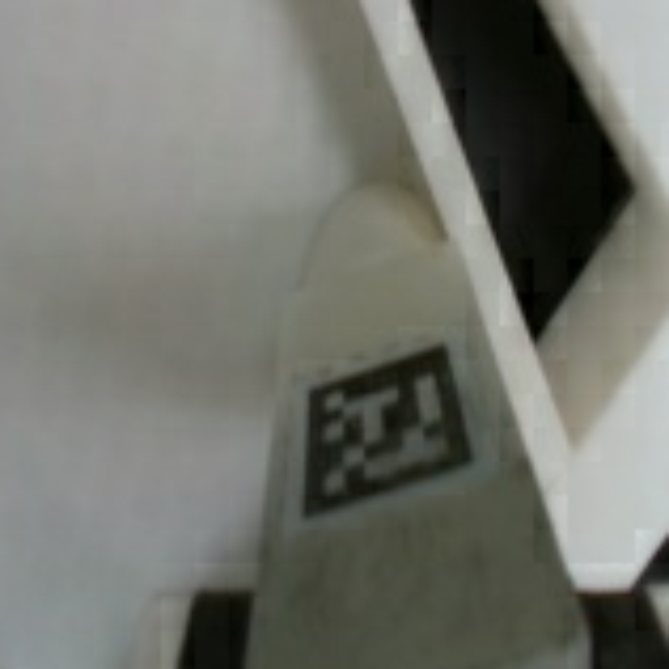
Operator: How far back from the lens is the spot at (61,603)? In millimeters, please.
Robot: 146
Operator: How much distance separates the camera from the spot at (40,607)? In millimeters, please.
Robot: 146
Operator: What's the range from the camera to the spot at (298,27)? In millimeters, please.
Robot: 133
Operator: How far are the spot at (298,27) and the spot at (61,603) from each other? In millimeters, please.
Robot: 84
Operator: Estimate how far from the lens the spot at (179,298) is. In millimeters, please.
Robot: 133
